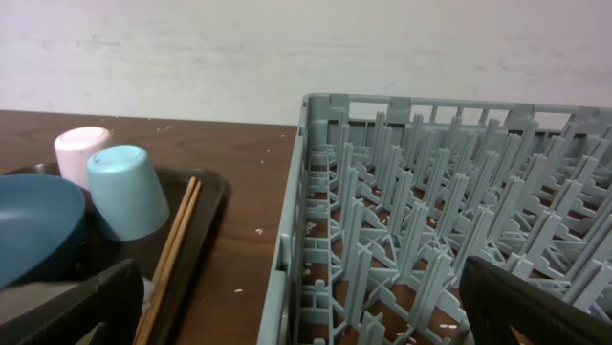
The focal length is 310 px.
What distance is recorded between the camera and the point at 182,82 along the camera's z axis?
1.910ft

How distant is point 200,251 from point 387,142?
10.86 inches

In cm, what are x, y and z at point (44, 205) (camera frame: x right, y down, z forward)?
(-28.5, 3.8, 33.8)

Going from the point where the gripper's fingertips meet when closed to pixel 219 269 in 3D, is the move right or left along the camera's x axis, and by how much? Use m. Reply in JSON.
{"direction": "left", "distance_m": 0.082}

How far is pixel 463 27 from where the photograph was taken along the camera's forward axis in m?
0.50

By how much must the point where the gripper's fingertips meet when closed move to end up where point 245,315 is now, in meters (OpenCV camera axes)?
(-0.049, 0.087, 0.166)

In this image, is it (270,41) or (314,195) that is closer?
(314,195)

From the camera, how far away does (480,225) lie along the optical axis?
0.892ft

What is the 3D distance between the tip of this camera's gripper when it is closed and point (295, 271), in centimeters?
13.8

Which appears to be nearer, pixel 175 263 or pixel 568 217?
pixel 175 263

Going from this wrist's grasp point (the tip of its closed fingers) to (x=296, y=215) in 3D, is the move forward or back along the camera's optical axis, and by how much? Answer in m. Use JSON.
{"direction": "forward", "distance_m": 0.156}

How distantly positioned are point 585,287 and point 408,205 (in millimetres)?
158

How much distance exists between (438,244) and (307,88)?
36.3 cm

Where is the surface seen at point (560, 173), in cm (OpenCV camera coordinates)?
(38.4, 0.4, 45.8)

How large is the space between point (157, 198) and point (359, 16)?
412 mm

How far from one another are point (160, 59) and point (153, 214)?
1.148 feet

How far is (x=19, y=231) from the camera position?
327 millimetres

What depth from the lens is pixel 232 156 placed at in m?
0.50

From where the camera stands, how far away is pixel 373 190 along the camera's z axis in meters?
0.43

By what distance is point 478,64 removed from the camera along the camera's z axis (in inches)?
20.70

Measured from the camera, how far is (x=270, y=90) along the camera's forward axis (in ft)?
1.90

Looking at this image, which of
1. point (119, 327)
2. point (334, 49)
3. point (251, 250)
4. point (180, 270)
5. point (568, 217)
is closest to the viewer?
point (119, 327)

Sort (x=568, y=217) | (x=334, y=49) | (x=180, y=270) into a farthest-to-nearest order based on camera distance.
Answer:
(x=334, y=49) → (x=568, y=217) → (x=180, y=270)

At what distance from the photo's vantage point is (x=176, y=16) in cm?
52.3

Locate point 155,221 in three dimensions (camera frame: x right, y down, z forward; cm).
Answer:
(-16.3, 5.6, 34.1)

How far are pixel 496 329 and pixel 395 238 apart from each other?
26.9 cm

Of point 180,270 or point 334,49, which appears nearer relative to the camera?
point 180,270
